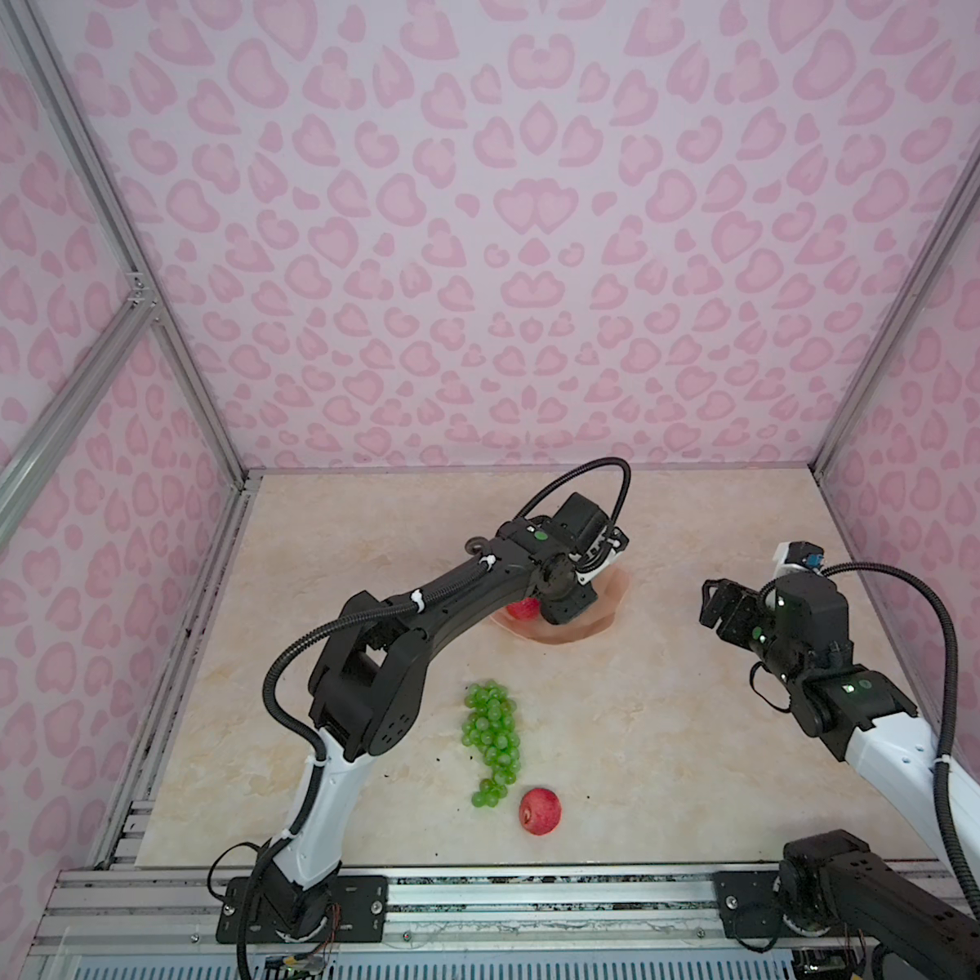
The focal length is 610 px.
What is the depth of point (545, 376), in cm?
110.6
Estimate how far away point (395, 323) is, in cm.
102.8
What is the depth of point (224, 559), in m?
1.128
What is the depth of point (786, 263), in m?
0.950
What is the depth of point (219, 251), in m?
0.929
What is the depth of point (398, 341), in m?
1.051
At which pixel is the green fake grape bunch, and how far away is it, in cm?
(491, 728), 85.0 cm
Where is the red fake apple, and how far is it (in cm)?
(541, 812), 77.7 cm
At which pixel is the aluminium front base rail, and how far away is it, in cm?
(82, 908), 76.3 cm
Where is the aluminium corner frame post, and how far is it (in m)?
(86, 141), 0.787 m
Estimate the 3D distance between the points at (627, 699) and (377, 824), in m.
0.397
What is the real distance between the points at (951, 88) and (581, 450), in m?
0.735
